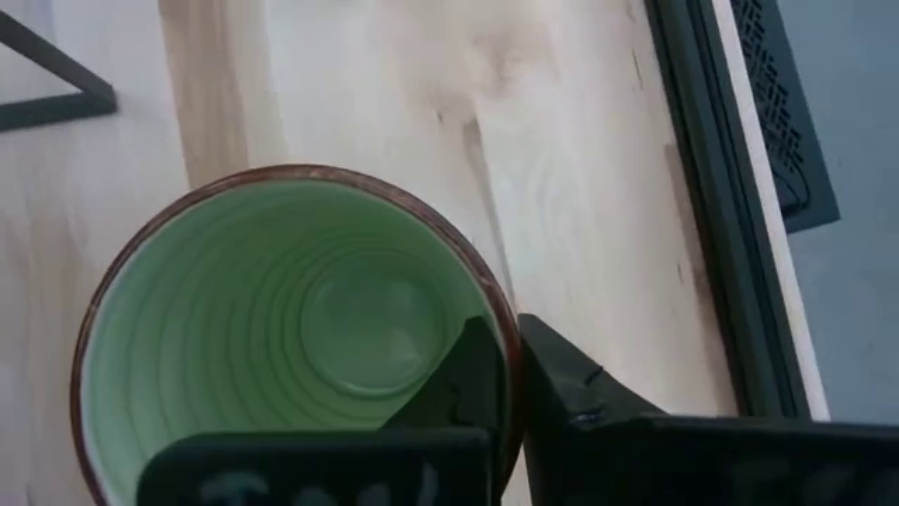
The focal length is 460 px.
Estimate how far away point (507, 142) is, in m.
0.21
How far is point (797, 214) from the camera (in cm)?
51.8
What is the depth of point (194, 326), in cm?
11.1
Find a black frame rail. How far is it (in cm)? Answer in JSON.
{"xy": [750, 308], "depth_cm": 20.6}
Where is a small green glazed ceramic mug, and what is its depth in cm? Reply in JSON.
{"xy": [288, 295], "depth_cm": 13.9}
